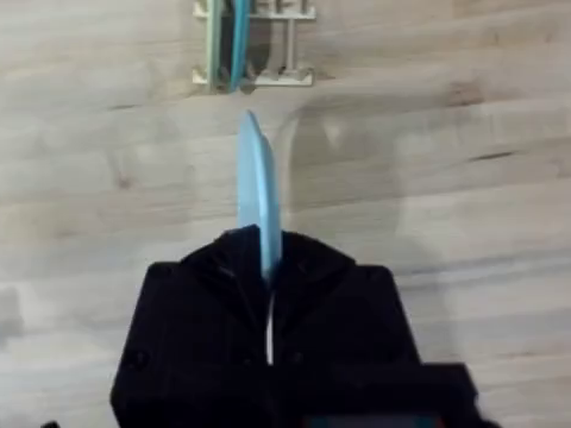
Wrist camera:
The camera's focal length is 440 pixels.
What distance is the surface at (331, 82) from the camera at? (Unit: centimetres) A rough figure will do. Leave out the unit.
47
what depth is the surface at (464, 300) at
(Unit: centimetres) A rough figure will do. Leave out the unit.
50
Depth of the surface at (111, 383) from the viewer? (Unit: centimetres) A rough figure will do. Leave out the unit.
51
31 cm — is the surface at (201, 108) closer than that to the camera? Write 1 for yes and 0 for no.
0
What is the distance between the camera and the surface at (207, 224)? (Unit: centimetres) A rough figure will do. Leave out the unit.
49
